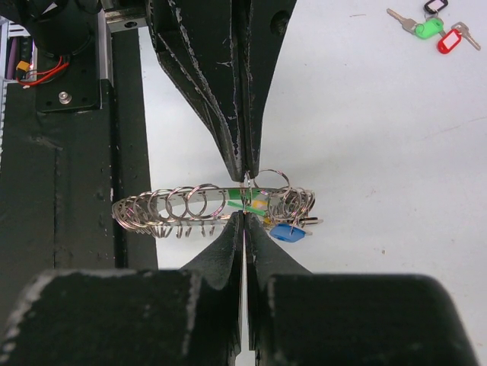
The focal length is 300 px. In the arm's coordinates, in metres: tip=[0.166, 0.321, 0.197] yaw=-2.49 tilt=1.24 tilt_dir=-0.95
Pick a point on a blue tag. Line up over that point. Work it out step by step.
Blue tag: at (293, 235)
Going straight down, the gripper lands at: (232, 258)
Error right in the image ≈ 0.065 m
Error up in the image ≈ 0.024 m
Image right, in the arm's axes = (cos(yaw), sin(yaw)) = (cos(-2.49), sin(-2.49)) = (-0.795, -0.606)
Image up, in the arm's axes = (-sin(yaw), cos(yaw)) = (0.606, -0.795)
Move = error right × image right + error up × image up = 0.065 × (-0.795, -0.606) + 0.024 × (0.606, -0.795) = (-0.037, -0.058) m
New position = tip + move = (0.166, 0.321) + (-0.037, -0.058) = (0.129, 0.263) m
Distance to move = √((-0.037)² + (-0.058)²) = 0.069 m
Lined up already (within 0.02 m)? 0.069 ≥ 0.02, so no
